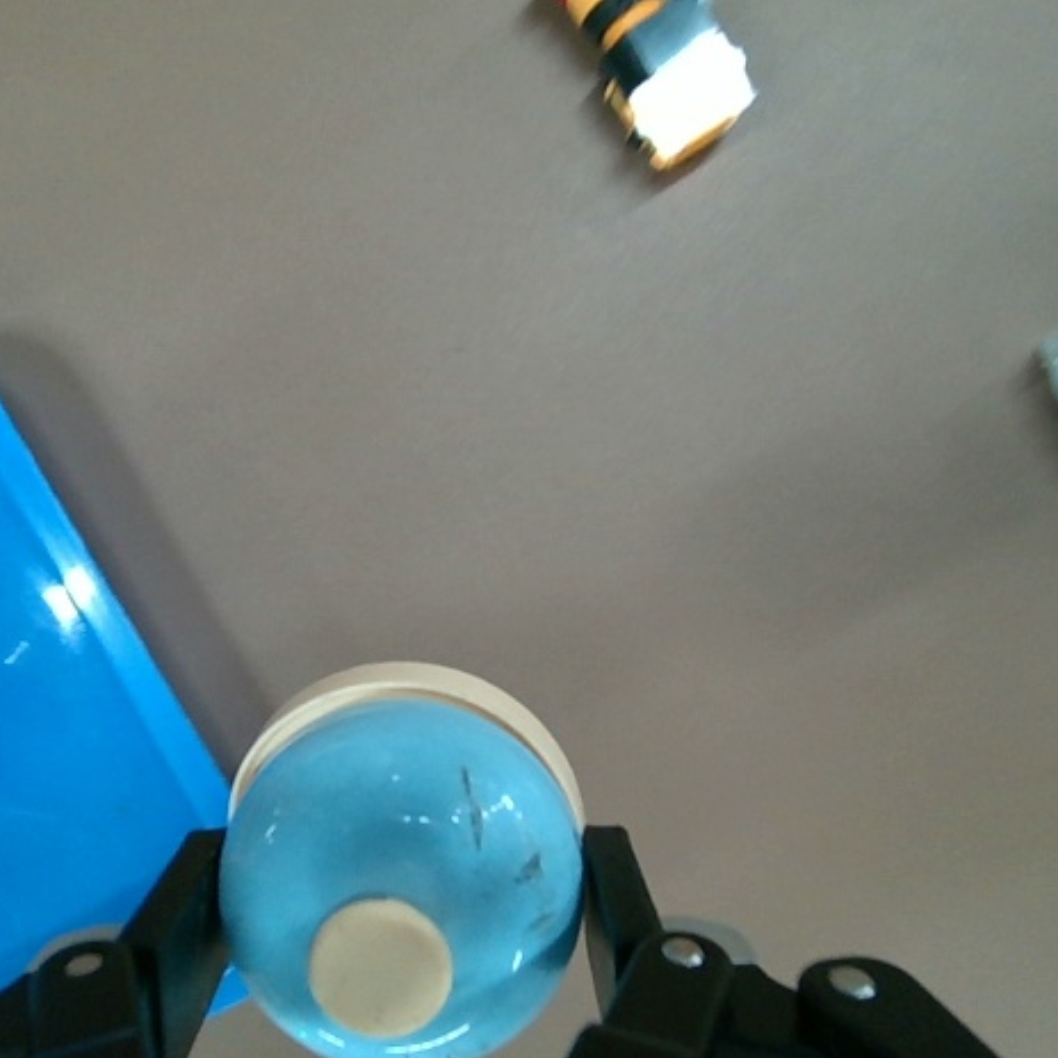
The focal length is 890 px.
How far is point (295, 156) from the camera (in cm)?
31.2
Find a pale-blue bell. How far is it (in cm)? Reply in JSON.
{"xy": [400, 883], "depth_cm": 12.2}
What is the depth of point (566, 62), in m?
0.303
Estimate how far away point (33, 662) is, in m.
0.336
